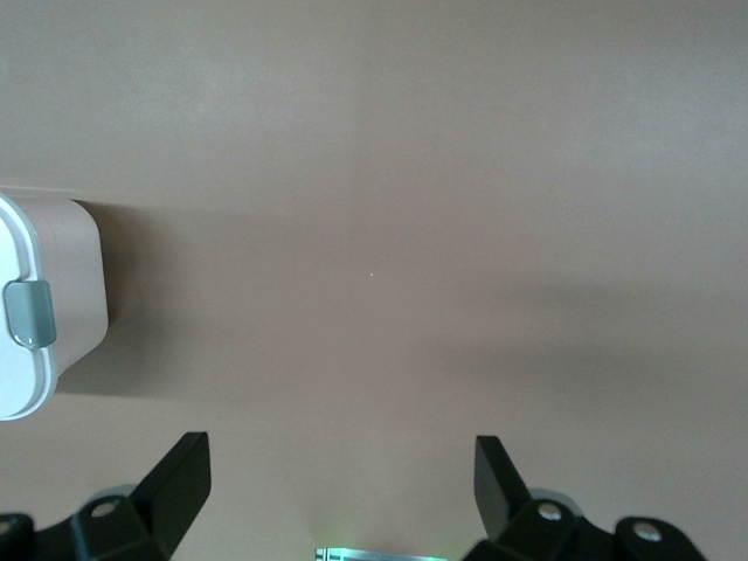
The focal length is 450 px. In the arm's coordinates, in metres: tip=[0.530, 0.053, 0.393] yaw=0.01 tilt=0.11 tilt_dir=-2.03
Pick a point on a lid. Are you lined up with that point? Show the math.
Lid: at (27, 318)
Where the gripper would land: (381, 261)
Offset right in the picture ≈ -0.319 m
Offset up in the picture ≈ -0.023 m
Picture right, in the arm's axes = (cos(yaw), sin(yaw)) = (cos(0.01), sin(0.01)) = (1.000, 0.010)
Picture up, in the arm's axes = (-sin(yaw), cos(yaw)) = (-0.010, 1.000)
Move = offset right · picture right + offset up · picture up = -0.319 · (1.000, 0.010) + (-0.023) · (-0.010, 1.000) = (-0.319, -0.026) m
New position = tip + move = (0.530, 0.053) + (-0.319, -0.026) = (0.211, 0.027) m
Length of the move = √((-0.319)² + (-0.026)²) = 0.320 m
Lined up (within 0.02 m)? 0.320 ≥ 0.02, so no
